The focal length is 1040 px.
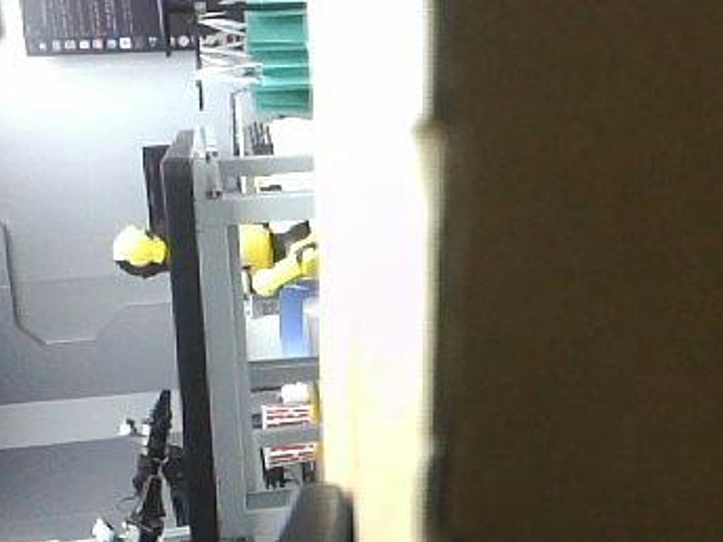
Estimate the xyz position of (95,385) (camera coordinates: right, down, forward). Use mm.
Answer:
(-1257, 543, 4907)

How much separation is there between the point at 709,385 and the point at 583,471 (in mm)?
13

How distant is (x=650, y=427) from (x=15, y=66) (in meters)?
4.781

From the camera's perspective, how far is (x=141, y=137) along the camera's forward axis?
4563 mm

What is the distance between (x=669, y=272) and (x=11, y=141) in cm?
482.6

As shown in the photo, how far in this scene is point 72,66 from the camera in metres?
4.513

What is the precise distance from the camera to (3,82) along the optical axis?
4.551 meters

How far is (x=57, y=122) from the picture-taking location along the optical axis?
4576 mm

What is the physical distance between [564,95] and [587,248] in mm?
12

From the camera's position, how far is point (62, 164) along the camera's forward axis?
4623 mm

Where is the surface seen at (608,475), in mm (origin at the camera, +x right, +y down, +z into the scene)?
(21, 18, 90)

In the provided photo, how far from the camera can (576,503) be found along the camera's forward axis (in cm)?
9.0

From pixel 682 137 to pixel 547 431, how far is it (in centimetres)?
2.7

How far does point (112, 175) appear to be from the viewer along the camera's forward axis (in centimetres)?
461.4

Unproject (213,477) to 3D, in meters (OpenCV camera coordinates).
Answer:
(-0.279, 0.390, 1.949)

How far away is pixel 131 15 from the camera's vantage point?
14.377 feet

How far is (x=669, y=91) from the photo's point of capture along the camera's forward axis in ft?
0.265

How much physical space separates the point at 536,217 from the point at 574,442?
0.020 m
